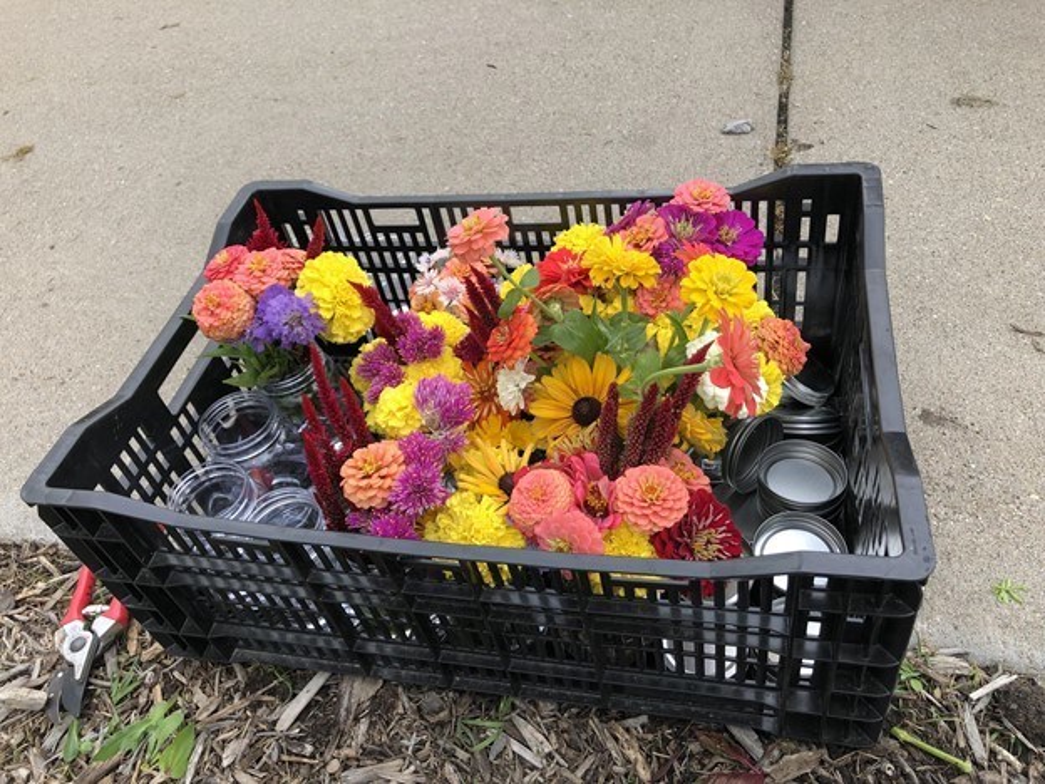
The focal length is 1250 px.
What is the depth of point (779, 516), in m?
0.897
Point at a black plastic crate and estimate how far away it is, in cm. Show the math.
Position in the image: (531, 593)
Endpoints: (29, 500), (920, 506)
Span in the image = √((920 - 29)² + (506 - 500)²) = 891 px
Actual span ≈ 60.3 cm
Distance from the camera = focal length · actual span / span in the image = 1250 · 60.3 / 891 = 84.6 cm
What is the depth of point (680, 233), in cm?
90.1
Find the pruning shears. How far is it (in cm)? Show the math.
Position in the image: (82, 645)
Endpoints: (57, 722), (92, 572)
Span in the image = √((92 - 57)² + (722 - 572)²) = 154 px
Actual span ≈ 12.2 cm
Distance from the camera = focal length · actual span / span in the image = 1250 · 12.2 / 154 = 99.0 cm
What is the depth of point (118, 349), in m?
1.283
